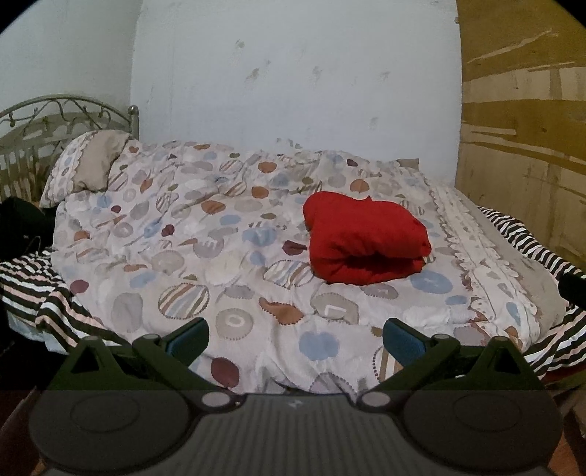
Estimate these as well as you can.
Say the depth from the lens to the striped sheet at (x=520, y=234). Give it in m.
approx. 0.660 meters
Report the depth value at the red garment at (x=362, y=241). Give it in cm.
approx. 37.0 centimeters
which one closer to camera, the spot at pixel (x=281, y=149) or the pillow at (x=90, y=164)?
the pillow at (x=90, y=164)
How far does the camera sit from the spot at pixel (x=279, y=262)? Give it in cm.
approx. 45.3 centimeters
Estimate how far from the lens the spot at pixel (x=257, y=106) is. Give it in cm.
approx. 162.7 centimeters
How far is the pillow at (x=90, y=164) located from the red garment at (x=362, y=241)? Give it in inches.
approx. 36.6 inches
